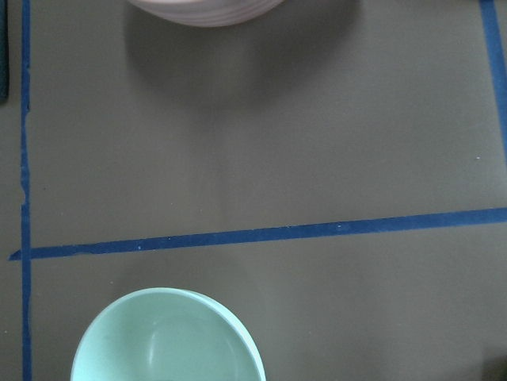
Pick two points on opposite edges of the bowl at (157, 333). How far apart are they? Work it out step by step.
Physical span: about 12.5 cm
Edges: (84, 334), (249, 334)
Span in pixels = 249 - 84 = 165 px
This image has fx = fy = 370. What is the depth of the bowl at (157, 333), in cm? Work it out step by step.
Depth = focal length * physical span / span in pixels = 370 * 12.5 / 165 = 28.0 cm
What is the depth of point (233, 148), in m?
0.302
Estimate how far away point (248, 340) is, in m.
0.276
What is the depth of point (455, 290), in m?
0.257
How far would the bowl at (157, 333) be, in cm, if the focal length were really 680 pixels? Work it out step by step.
Depth = focal length * physical span / span in pixels = 680 * 12.5 / 165 = 51.5 cm
